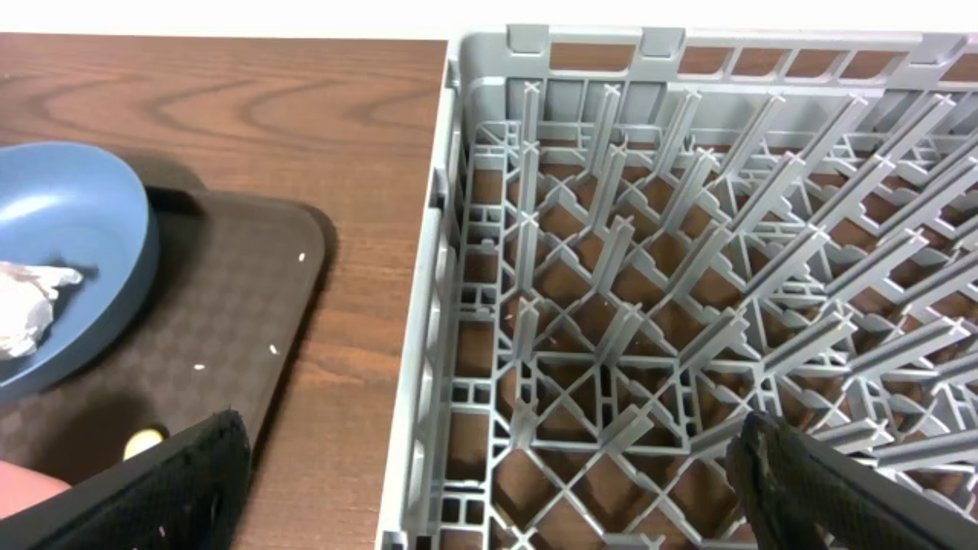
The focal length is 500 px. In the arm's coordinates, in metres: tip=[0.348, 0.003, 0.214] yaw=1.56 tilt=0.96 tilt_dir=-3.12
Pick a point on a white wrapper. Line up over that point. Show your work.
White wrapper: at (28, 283)
Going straight down, the gripper lands at: (498, 526)
Error right in the picture ≈ -0.314 m
Error up in the picture ≈ 0.140 m
Picture right, in the arm's axes = (cos(yaw), sin(yaw)) = (cos(1.56), sin(1.56)) = (0.011, 1.000)
Picture up, in the arm's axes = (-sin(yaw), cos(yaw)) = (-1.000, 0.011)
Move = error right * picture right + error up * picture up = -0.314 * (0.011, 1.000) + 0.140 * (-1.000, 0.011) = (-0.143, -0.312) m
New position = tip + move = (0.348, 0.003) + (-0.143, -0.312) = (0.205, -0.309) m
Distance to move = sqrt((-0.143)^2 + (-0.312)^2) = 0.343 m
Lined up before the move (within 0.02 m)? 0.343 >= 0.02, so no
